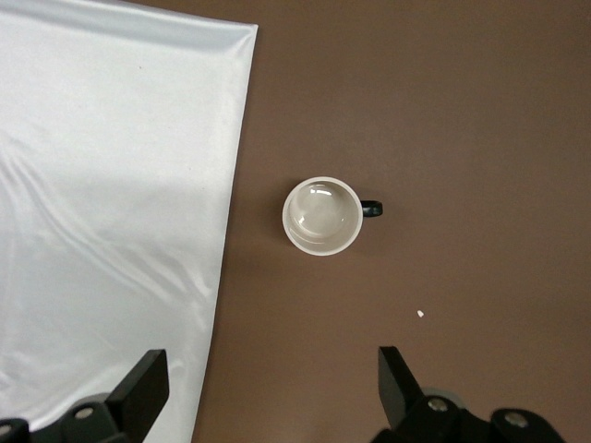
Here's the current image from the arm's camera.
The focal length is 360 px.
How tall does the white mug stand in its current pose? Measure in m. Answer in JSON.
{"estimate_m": 0.07}

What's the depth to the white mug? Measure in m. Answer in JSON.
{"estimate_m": 0.51}

